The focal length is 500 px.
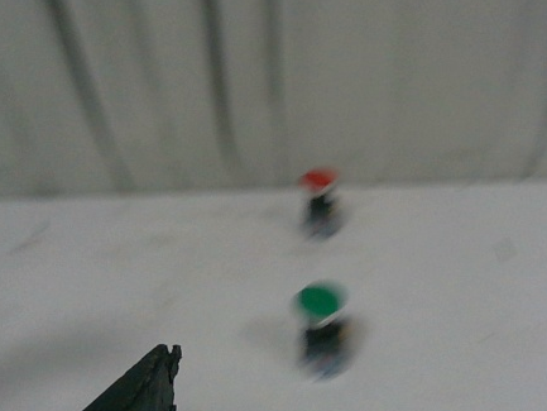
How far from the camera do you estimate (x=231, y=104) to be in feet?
2.121

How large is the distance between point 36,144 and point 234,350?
45.0 cm

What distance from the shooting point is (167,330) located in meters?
0.487

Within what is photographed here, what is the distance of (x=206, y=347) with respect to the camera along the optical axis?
46.1cm

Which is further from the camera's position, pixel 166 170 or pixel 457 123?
pixel 166 170

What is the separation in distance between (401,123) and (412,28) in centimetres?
11.8

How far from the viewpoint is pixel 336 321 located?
1.290ft

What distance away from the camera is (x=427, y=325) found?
0.444 m

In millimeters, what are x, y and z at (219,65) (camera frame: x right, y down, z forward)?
(-64, -167, 619)

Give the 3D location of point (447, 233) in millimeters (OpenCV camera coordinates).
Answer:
(202, 32, 566)

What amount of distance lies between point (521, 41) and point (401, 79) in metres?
0.139

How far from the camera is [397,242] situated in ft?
1.849

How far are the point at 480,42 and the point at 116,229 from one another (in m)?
0.496

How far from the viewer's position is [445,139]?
641 mm

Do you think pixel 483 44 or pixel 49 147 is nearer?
pixel 483 44

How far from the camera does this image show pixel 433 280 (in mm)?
500

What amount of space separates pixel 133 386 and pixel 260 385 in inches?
13.77

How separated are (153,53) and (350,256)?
1.095 feet

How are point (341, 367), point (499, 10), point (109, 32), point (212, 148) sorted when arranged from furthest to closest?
point (212, 148), point (109, 32), point (499, 10), point (341, 367)

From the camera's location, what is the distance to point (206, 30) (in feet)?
1.955

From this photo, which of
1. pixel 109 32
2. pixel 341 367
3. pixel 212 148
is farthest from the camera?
pixel 212 148

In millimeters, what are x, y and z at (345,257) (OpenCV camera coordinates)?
(80, 57, 550)

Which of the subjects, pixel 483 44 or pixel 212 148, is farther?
pixel 212 148
